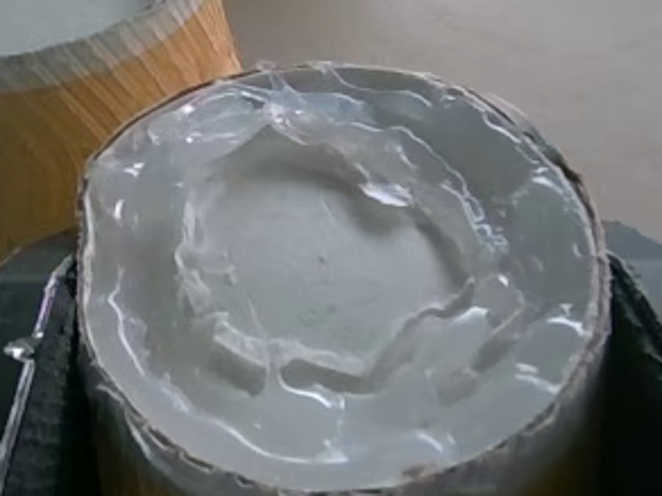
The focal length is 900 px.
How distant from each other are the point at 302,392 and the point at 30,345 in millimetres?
22

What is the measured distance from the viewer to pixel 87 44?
108 millimetres

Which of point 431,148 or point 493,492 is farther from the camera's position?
point 431,148

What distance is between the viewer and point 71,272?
3.21 inches

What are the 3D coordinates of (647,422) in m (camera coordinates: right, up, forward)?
(0.024, -0.013, 0.072)

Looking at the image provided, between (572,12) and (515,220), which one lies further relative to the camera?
(572,12)

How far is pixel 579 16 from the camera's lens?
0.257m

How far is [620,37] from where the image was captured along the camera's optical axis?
0.248m

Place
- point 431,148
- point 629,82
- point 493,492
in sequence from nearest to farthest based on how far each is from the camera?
point 493,492 → point 431,148 → point 629,82

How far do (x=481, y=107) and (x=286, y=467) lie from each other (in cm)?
4.2

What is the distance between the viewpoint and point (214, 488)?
0.067 metres

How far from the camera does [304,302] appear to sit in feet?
0.258

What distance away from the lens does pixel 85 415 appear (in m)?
0.078

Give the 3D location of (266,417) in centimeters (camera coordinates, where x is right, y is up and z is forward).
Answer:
(-0.5, -1.3, 7.0)

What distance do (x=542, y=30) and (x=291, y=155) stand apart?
0.599ft

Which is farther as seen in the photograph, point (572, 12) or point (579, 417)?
point (572, 12)

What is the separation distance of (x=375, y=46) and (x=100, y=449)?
0.194 metres

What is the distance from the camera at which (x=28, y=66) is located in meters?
0.108

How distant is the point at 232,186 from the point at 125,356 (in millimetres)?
22

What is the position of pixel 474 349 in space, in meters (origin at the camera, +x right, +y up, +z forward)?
(0.011, -0.008, 0.074)

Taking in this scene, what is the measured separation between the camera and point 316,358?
0.243ft

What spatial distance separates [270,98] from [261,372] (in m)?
0.034

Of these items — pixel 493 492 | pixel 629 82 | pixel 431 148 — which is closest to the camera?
pixel 493 492
